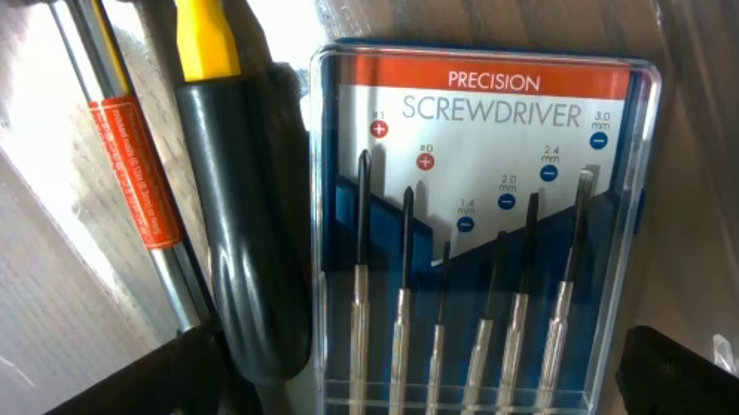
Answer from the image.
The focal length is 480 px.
- horizontal and vertical gripper correction for the orange label at pixel (x=134, y=179): 64 mm left, 29 mm up
- fingertip-to-yellow collar at pixel (x=205, y=31) distance: 83 mm
- the orange label at pixel (x=134, y=179) depth estimate: 108 mm
